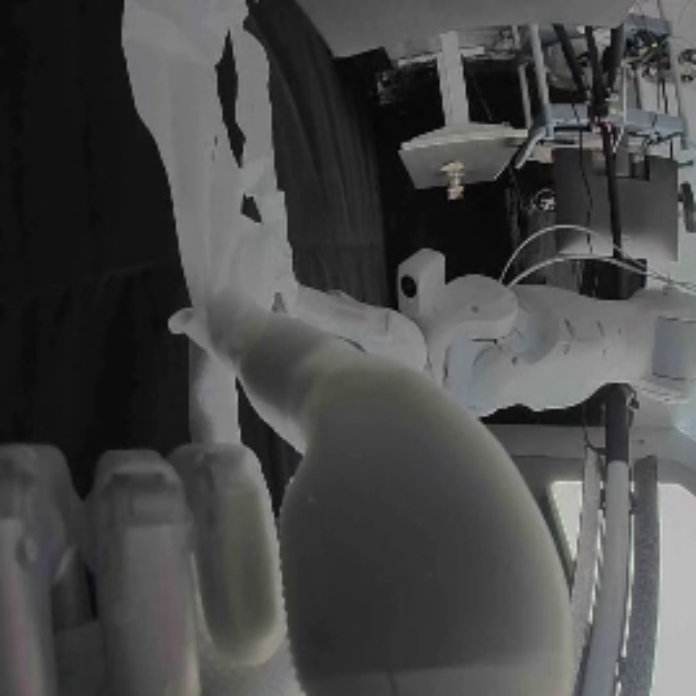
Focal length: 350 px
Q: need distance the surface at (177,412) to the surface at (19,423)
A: A straight line from the surface at (177,412) to the surface at (19,423) would be 31 centimetres long.
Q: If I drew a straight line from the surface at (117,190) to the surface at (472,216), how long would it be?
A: From the surface at (117,190) to the surface at (472,216) it is 245 centimetres.
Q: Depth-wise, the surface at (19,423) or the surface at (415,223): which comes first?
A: Between the surface at (415,223) and the surface at (19,423), the nearer to the camera turns out to be the surface at (19,423).
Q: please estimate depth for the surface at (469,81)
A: The z-distance from the camera to the surface at (469,81) is 212 centimetres.
